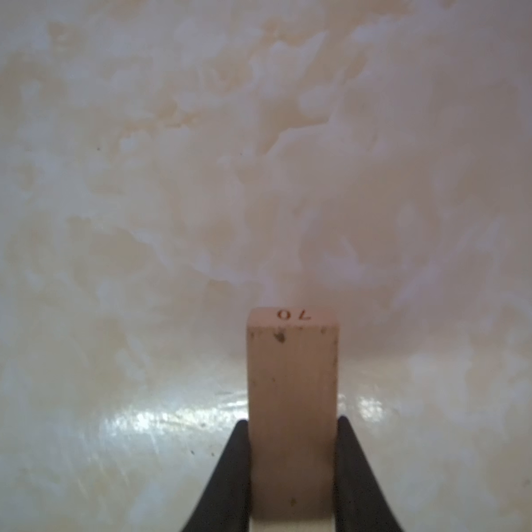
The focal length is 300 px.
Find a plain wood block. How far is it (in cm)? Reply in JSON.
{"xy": [291, 337], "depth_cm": 7.8}
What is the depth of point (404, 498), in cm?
13.5
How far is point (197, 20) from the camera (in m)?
0.106
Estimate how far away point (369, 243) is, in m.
0.118
